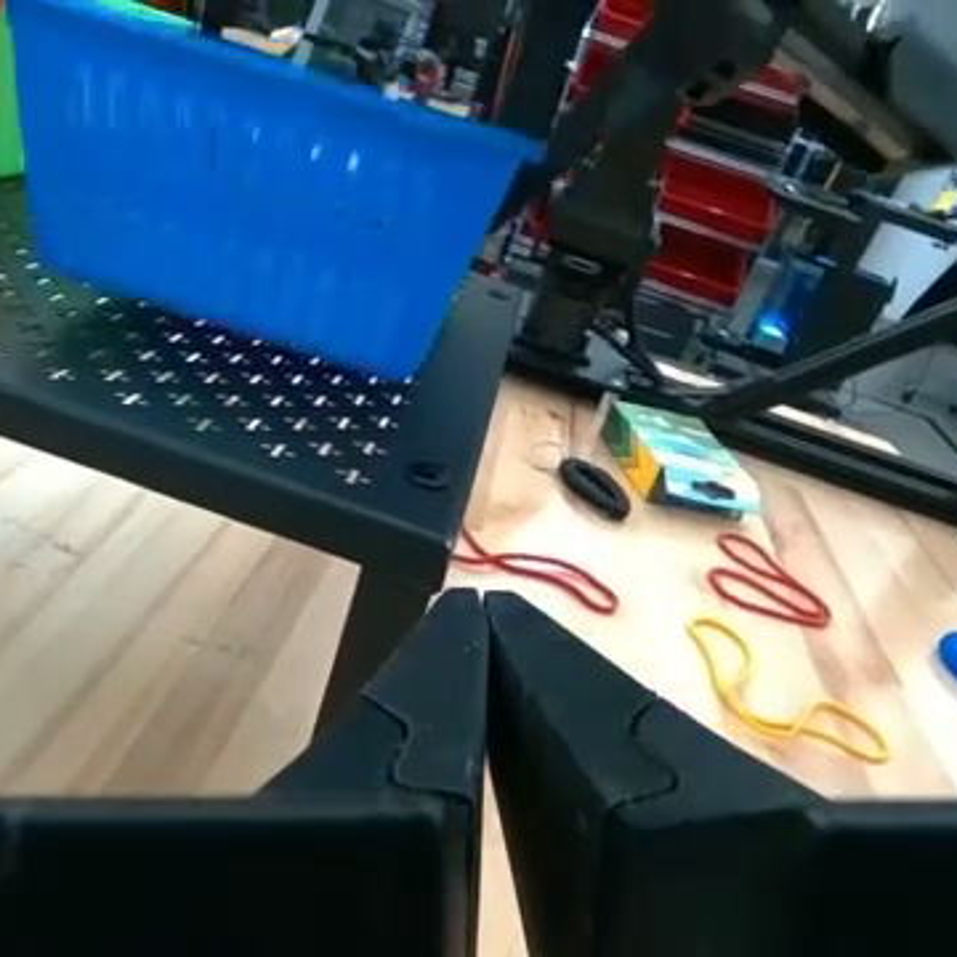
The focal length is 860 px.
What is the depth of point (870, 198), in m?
3.48
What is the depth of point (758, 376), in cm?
67.5
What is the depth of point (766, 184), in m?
3.67
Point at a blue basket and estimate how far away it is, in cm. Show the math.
Location: (267, 198)
Edges: (199, 316), (279, 62)
Span in the image = √((279 - 199)² + (316 - 62)²) = 266 px
Real span ≈ 6.1 cm
Depth = focal length × real span / span in the image = 860 × 6.1 / 266 = 19.7 cm
